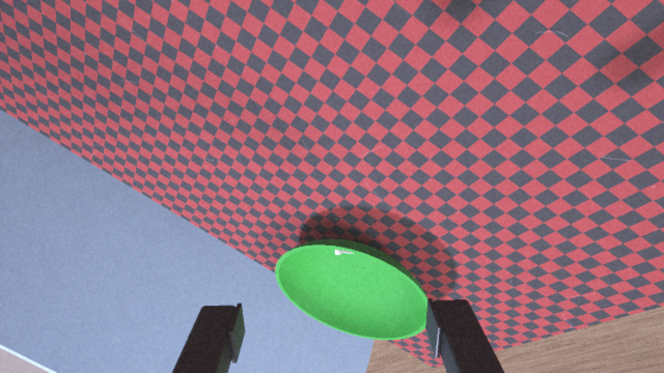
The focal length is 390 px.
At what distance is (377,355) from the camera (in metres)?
2.406

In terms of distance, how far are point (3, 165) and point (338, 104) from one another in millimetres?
436

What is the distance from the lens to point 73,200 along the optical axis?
456 millimetres

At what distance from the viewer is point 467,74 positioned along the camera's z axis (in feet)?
0.585

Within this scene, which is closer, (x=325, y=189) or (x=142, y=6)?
(x=142, y=6)

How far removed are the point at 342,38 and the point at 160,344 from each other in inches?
15.23

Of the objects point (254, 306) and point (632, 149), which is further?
point (254, 306)

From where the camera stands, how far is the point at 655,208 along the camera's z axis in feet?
0.638

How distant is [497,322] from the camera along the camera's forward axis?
0.302 metres

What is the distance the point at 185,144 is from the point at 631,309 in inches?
12.17

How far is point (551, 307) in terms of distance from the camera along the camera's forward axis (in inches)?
10.62

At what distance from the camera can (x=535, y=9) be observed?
153 millimetres

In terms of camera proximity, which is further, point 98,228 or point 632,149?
point 98,228

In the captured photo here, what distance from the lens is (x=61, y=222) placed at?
0.439m

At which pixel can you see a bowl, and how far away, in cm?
[353,289], 32.7 cm

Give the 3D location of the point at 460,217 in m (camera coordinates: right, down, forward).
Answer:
(0.078, 0.019, 0.239)

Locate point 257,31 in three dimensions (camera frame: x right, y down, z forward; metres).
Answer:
(-0.037, -0.077, 0.197)

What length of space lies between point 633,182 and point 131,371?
0.447 m
